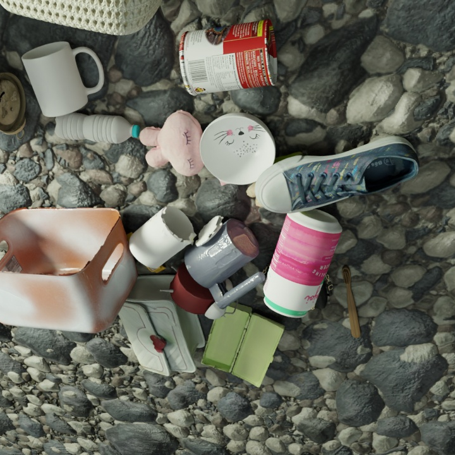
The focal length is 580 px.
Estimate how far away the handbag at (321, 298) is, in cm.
102.1
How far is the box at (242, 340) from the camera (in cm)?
115.2
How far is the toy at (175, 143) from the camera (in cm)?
91.3
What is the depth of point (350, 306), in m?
1.03
